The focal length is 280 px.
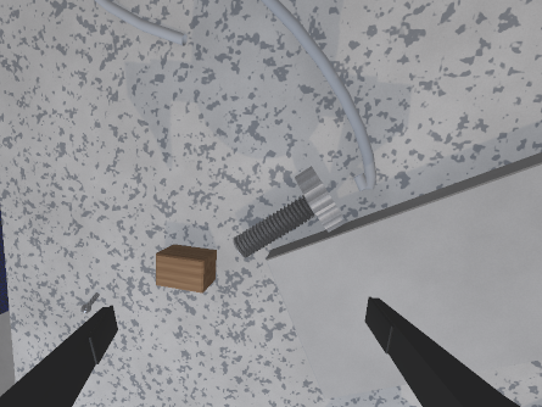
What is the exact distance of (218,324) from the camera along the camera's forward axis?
8.20 inches

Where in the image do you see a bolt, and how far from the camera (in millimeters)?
(292, 216), 167 millimeters

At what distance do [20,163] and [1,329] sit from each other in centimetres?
171.5

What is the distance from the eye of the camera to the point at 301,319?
0.566 ft

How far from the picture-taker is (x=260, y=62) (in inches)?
7.33

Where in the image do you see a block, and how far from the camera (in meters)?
(185, 267), 0.177 meters

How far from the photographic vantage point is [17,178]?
0.723 feet

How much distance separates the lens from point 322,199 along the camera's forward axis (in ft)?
0.496

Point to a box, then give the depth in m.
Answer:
(475,267), 0.157 m

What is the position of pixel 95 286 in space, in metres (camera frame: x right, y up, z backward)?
(-0.150, -0.072, -0.221)

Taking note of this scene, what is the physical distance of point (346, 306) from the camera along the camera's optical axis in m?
0.168

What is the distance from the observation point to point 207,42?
0.621 feet

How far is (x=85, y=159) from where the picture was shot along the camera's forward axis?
0.688 ft

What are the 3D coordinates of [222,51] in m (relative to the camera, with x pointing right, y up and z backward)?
(-0.032, 0.095, -0.189)

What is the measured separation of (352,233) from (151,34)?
0.183 meters

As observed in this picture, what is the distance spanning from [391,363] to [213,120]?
0.189m
